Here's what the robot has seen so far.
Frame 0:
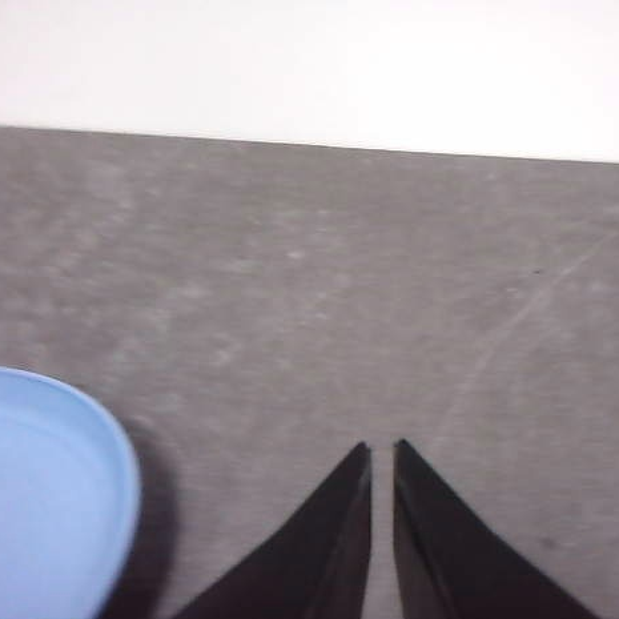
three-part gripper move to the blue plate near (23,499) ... left: 152 mm, down: 93 mm, forward: 107 mm
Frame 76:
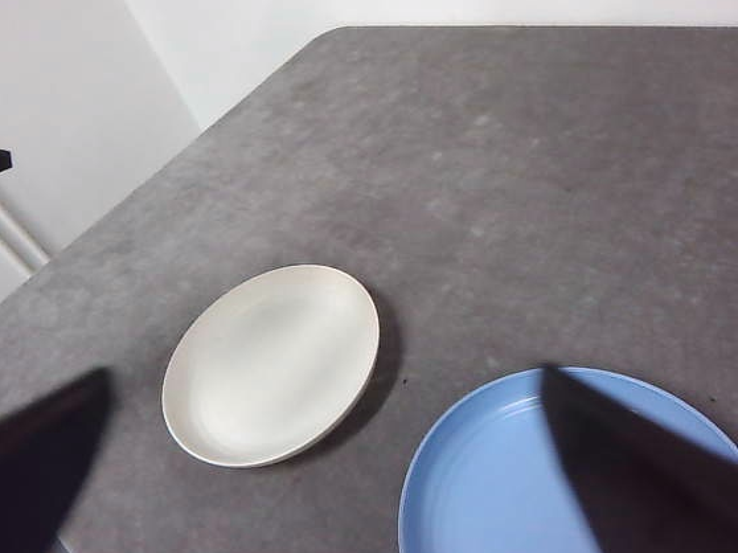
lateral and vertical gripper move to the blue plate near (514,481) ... right: 118 mm, down: 208 mm
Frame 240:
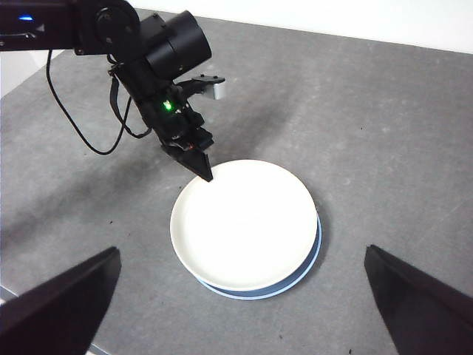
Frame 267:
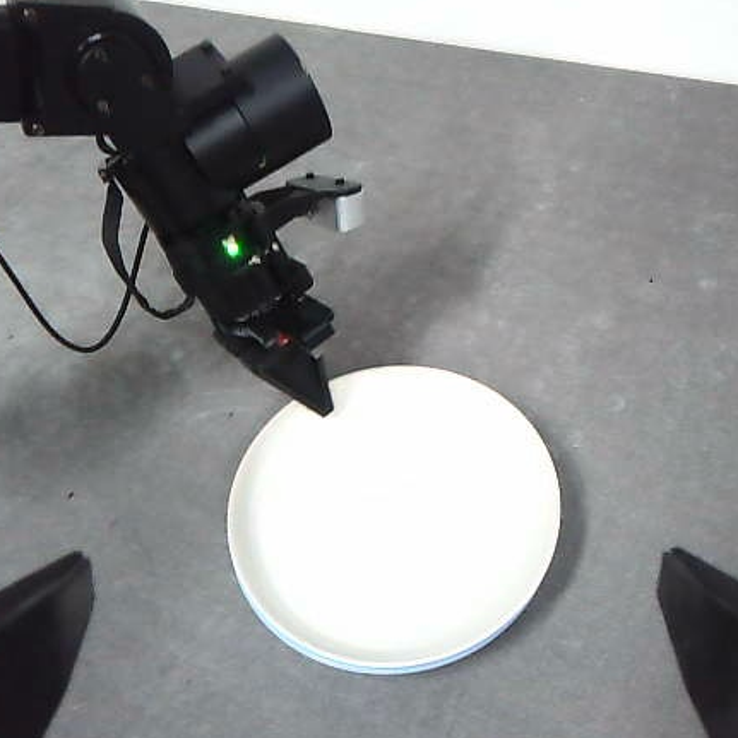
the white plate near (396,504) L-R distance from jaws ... right: 14 mm
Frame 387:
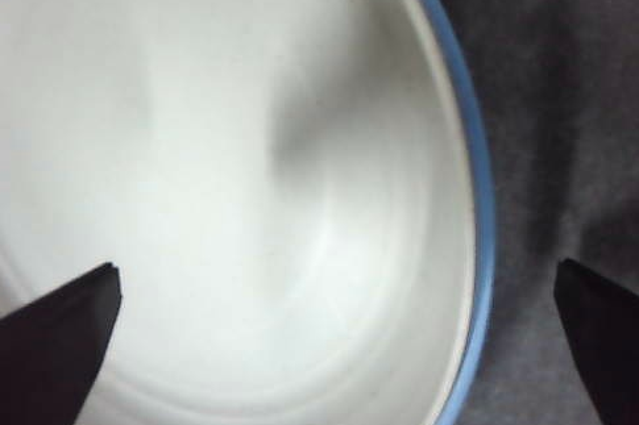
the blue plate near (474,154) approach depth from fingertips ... 10 mm
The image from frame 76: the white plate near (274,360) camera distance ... 530 mm
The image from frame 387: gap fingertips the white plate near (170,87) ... 78 mm
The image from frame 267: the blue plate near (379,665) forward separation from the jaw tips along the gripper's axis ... 237 mm
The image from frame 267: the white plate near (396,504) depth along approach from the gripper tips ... 337 mm
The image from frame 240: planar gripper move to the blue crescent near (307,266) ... right: 85 mm, down: 200 mm
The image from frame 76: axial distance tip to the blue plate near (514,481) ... 193 mm
